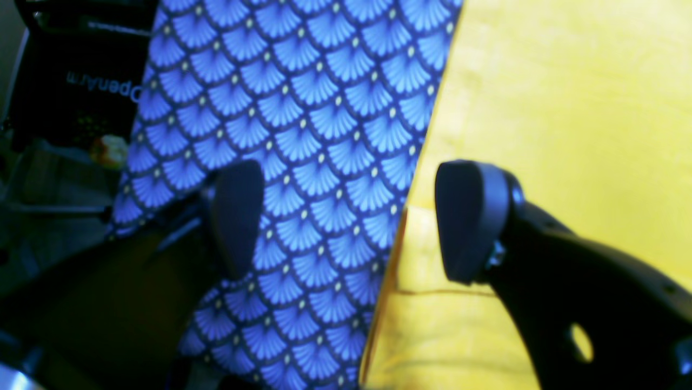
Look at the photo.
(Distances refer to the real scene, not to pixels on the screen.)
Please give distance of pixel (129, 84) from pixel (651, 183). 91.3 cm
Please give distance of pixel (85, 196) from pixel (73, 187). 6.4 cm
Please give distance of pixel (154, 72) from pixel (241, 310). 18.3 cm
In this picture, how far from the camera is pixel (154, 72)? 21.2 cm
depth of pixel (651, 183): 16.7 cm
